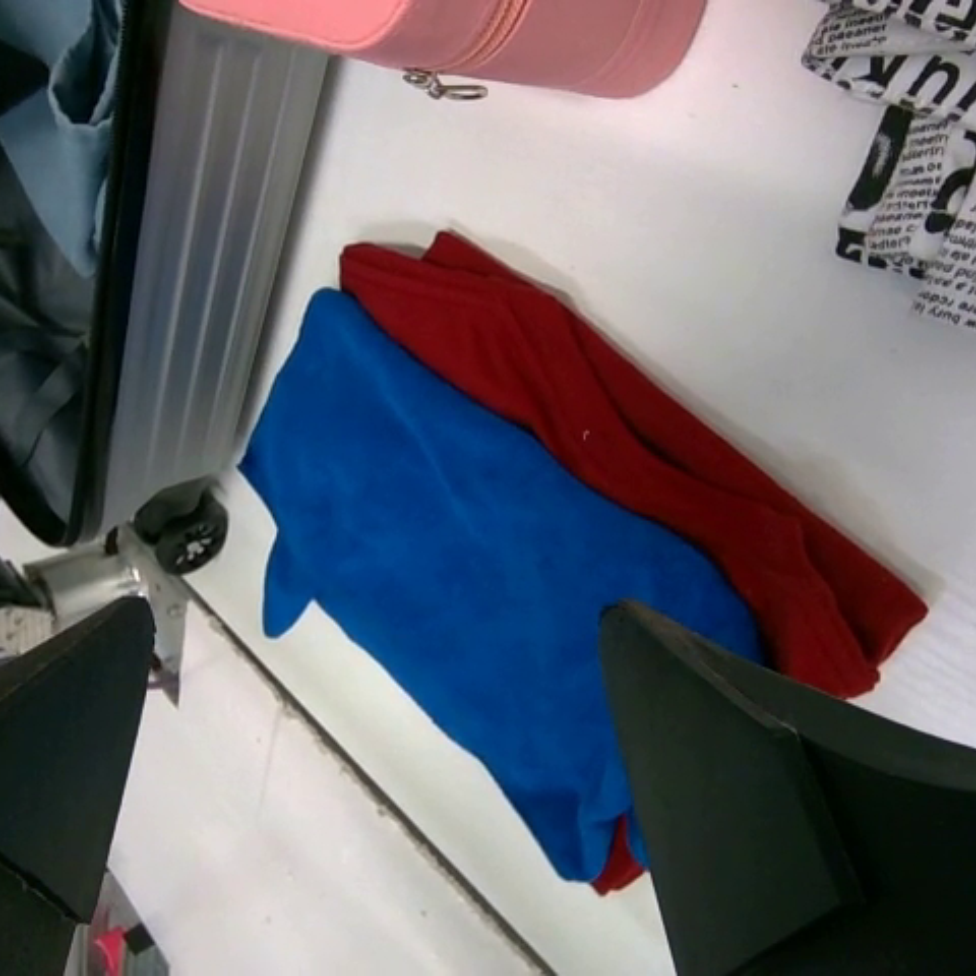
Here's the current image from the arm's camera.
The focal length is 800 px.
If the red garment at <832, 611> were pushed to the left in the image, would it end up nearer the photo's centre?

Yes

Imagine wiping the image blank with a sideways stroke beginning at the left border. Does the wheel at <186, 543> vanish ahead of the centre point?

Yes

Which side edge of the image does the luggage at <611, 49> manage to be nearer to than the wheel at <186, 543>, left or right?

Right

Which way, left or right, should a helper shove the luggage at <611, 49>, as seen by the camera, so the gap between it and the gripper shrinks?

Left

